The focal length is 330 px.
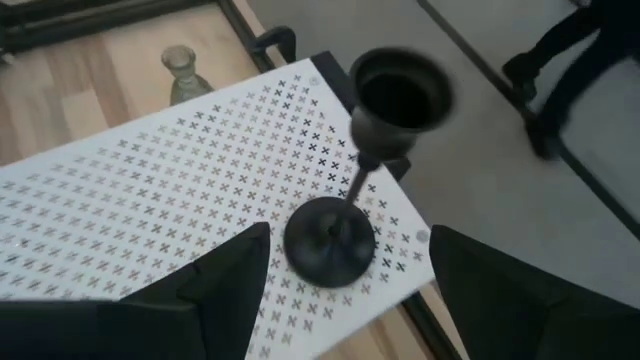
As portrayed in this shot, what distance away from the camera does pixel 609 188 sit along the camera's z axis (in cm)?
153.7

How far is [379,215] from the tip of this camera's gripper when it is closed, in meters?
0.155

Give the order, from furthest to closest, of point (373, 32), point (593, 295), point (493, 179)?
point (373, 32), point (493, 179), point (593, 295)

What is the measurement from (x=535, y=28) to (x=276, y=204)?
2377 millimetres

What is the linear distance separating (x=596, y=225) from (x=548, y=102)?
2.038 ft

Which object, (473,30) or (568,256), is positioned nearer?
(568,256)

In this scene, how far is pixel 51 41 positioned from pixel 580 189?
1926mm

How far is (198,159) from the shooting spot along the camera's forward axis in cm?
26.3

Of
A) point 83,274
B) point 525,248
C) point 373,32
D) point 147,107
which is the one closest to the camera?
point 83,274

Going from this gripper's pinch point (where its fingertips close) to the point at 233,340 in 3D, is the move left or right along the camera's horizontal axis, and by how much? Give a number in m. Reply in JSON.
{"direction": "left", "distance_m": 0.031}

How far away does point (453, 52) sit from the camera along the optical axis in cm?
179.5

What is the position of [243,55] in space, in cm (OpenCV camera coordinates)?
(-12.3, -20.0, 51.5)

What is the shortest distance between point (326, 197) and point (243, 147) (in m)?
0.083

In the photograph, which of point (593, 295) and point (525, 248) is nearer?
point (593, 295)

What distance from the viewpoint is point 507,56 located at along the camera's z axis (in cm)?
183.5

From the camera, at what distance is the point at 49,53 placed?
476 millimetres

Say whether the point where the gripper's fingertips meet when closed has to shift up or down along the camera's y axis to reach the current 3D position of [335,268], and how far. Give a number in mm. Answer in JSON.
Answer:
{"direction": "down", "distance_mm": 41}

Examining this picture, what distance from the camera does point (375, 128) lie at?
96mm

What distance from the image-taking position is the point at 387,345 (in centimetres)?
36.0

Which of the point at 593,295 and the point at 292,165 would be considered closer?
the point at 593,295

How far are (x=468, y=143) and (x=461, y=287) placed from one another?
161.2 cm

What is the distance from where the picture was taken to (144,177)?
251 mm

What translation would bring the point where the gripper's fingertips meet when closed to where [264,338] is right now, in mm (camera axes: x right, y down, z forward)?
(-48, 85, 106)

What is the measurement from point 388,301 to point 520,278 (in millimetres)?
180

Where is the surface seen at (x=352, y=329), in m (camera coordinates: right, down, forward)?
(0.022, 0.102, 0.224)

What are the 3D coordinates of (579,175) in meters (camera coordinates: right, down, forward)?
(1.243, -0.031, 1.554)

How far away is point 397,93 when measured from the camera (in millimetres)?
101
